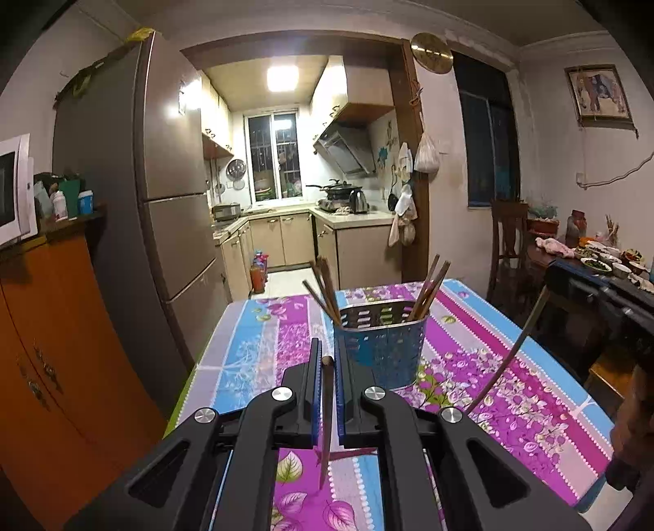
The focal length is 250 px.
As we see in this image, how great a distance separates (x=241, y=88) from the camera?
2101 mm

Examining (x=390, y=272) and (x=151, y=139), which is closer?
(x=151, y=139)

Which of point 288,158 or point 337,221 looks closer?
point 337,221

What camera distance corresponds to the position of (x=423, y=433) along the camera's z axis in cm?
6.4

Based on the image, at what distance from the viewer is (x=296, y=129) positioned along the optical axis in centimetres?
319.1

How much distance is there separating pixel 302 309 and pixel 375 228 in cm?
124.6

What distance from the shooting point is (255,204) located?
3403 millimetres

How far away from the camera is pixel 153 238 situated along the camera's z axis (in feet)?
2.233

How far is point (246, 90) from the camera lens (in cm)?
219.3

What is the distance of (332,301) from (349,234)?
1.466m

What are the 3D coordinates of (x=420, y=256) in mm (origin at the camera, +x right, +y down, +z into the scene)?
(663, -151, 1672)

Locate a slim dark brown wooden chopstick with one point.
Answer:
[327, 413]

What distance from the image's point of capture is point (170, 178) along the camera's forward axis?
2.501ft

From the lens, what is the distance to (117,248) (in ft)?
2.189

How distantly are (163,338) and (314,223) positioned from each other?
2300 mm

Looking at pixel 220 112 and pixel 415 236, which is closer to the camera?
pixel 415 236

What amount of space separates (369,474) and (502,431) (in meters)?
0.218

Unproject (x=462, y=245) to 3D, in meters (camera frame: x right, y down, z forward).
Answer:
(1.008, -0.243, 1.649)
